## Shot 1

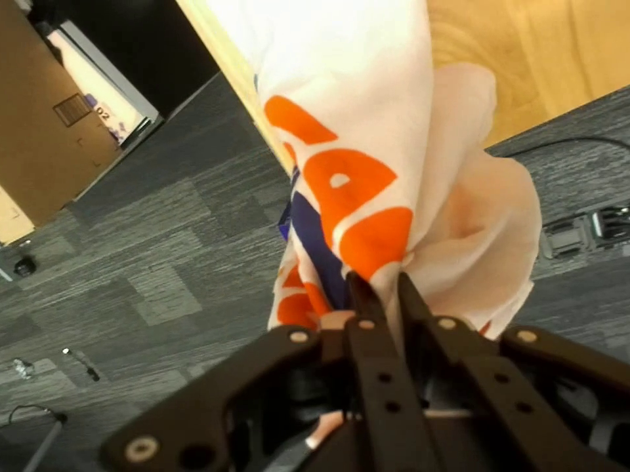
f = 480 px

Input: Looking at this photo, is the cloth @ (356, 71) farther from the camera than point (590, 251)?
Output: no
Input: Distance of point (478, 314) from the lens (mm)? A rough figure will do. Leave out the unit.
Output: 176
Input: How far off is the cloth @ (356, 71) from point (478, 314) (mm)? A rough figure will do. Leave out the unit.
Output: 99
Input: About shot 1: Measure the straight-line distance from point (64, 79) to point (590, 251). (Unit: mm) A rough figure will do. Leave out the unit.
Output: 1471
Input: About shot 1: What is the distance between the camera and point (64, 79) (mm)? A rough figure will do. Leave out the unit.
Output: 802
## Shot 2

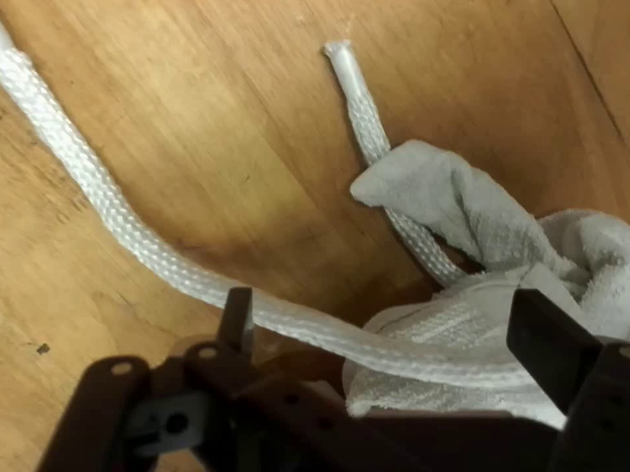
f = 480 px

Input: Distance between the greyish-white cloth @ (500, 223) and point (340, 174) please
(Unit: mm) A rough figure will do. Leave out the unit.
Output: 80
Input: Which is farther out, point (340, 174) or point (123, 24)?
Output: point (340, 174)
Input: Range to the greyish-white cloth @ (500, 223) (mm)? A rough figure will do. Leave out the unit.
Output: 233
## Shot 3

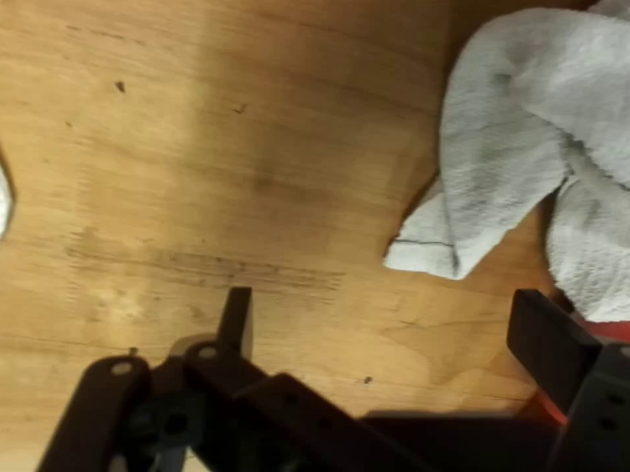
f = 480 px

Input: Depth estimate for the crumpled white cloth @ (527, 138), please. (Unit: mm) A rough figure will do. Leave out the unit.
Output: 203
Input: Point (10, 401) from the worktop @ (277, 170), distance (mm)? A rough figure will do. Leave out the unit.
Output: 205
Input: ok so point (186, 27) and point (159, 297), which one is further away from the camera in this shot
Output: point (159, 297)
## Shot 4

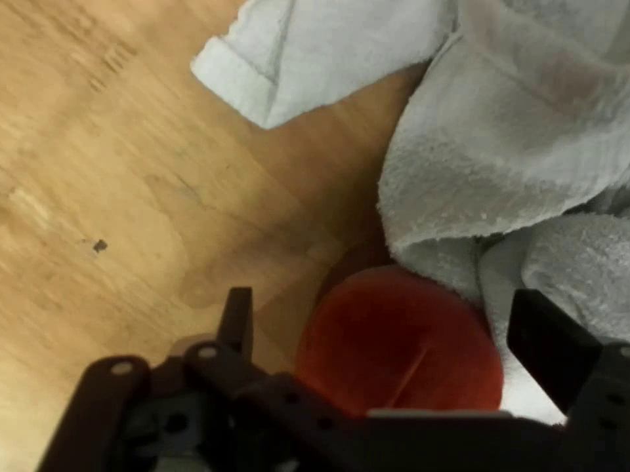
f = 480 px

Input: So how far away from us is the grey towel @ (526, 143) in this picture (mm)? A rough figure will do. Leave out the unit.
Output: 141
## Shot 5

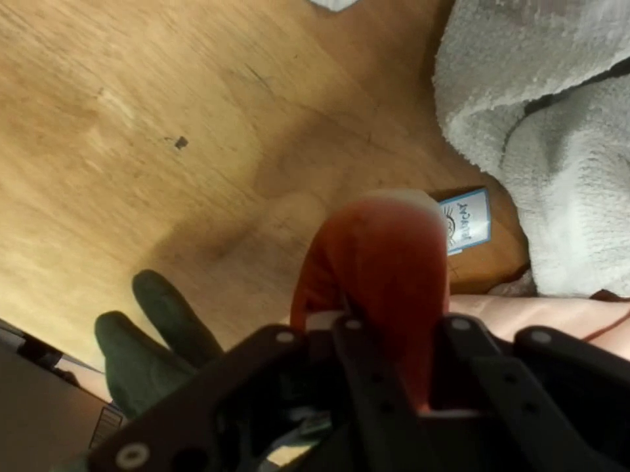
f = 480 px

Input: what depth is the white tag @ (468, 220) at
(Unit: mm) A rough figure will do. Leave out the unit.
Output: 253
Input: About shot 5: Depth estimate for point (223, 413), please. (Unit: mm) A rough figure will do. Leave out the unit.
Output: 94
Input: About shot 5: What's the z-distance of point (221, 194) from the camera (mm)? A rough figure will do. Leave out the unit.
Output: 236
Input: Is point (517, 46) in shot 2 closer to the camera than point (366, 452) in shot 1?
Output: no
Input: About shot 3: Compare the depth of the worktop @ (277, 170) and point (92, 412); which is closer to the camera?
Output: point (92, 412)
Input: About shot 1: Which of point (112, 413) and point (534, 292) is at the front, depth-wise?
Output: point (534, 292)
